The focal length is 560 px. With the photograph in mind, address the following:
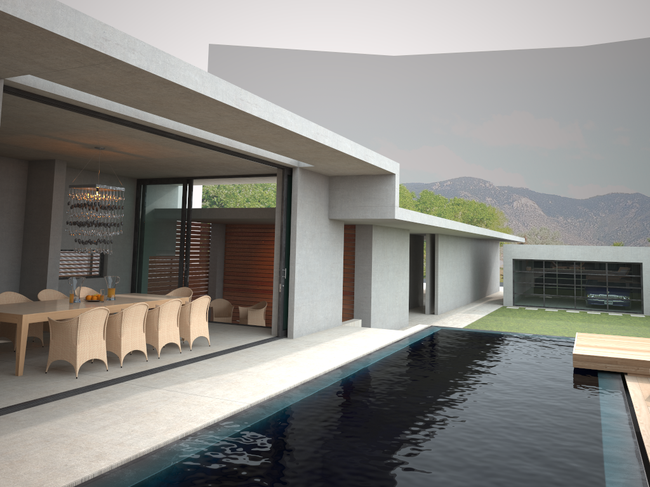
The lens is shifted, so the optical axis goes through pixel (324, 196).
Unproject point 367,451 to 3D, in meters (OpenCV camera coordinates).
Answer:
(0.37, 2.19, 4.82)

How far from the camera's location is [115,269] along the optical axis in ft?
42.4

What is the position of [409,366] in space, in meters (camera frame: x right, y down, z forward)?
(1.26, 2.54, 8.35)

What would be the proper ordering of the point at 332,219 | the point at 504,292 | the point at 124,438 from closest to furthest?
the point at 124,438, the point at 332,219, the point at 504,292

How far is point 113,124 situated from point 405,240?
1131 cm

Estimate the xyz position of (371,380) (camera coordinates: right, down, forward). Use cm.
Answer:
(61, 244, 741)

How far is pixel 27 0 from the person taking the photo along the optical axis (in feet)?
13.0

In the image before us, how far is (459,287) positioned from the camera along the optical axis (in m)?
24.1

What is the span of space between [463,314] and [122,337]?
15.6m

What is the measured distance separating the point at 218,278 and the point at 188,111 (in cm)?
1059

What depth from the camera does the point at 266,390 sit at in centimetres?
675

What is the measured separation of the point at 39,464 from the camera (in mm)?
4343

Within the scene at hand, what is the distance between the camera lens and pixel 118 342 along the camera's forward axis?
25.3 feet

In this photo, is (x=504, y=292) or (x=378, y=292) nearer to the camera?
(x=378, y=292)

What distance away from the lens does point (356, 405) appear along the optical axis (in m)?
6.22

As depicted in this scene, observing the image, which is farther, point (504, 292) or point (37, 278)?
point (504, 292)

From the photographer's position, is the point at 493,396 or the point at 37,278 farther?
the point at 37,278

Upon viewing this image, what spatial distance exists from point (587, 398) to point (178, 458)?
4892 millimetres

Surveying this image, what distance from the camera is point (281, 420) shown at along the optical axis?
18.4ft

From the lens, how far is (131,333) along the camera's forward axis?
25.8ft

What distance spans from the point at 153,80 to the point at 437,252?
16.8 meters

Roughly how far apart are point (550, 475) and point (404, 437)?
1305mm

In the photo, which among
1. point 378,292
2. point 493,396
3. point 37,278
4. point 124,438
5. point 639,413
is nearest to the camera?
point 124,438
